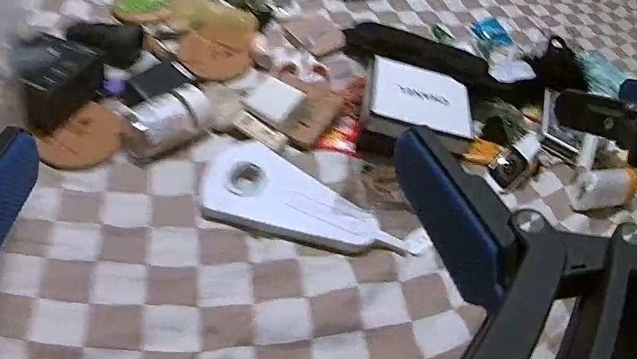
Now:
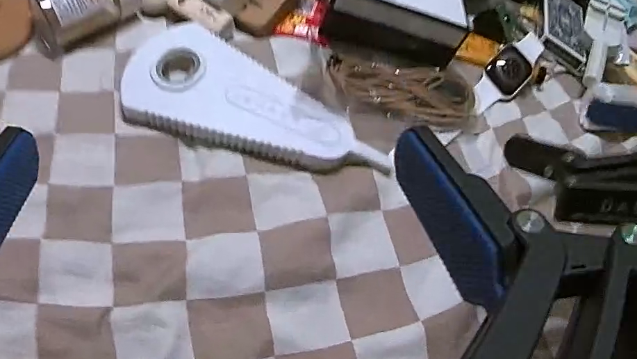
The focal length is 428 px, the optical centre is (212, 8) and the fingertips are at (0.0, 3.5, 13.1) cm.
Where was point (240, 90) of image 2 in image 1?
[293, 195]
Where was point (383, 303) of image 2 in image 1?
[398, 347]
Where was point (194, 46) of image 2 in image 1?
[257, 161]
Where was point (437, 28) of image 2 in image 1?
[448, 140]
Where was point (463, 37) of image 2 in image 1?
[470, 144]
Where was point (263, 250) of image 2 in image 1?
[310, 310]
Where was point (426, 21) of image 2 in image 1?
[440, 136]
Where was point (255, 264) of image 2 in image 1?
[304, 320]
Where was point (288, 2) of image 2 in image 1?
[330, 122]
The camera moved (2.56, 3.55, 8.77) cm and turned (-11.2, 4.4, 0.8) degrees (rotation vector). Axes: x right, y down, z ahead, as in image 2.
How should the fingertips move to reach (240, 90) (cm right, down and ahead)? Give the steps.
In image 1: (293, 195)
Lens distortion: too large to triangulate
Depth by eye ≈ 27.4 cm
Right of the camera = (x − centre x) × depth / focal length = (240 − 212) × 27.4 / 428 = 1.8 cm
Down from the camera = (y − centre y) × depth / focal length = (90 − 8) × 27.4 / 428 = 5.2 cm
From the fingertips = (right, down, depth) − fingertips = (1.8, 5.2, 27.4) − (0.0, 3.5, 13.1) = (1.8, 1.7, 14.3) cm
Between the fingers? no
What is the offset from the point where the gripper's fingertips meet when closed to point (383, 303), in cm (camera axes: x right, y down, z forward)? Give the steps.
In image 1: (398, 347)
Lens distortion: too large to triangulate
Depth by eye ≈ 17.4 cm
Right of the camera ≈ 9.1 cm
Down from the camera ≈ 15.6 cm
From the fingertips = (right, down, depth) − fingertips = (9.1, 15.6, 17.4) − (0.0, 3.5, 13.1) = (9.1, 12.1, 4.3) cm
Between the fingers? no
